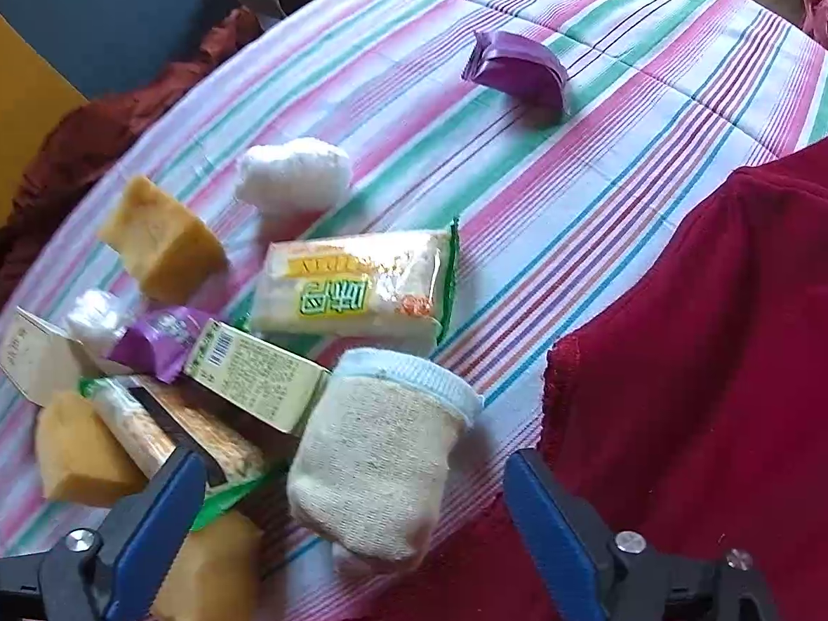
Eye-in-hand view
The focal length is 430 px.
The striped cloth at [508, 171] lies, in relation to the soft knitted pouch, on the right side of it in the image.
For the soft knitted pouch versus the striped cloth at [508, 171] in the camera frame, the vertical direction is down.
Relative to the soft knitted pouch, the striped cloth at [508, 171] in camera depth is farther.
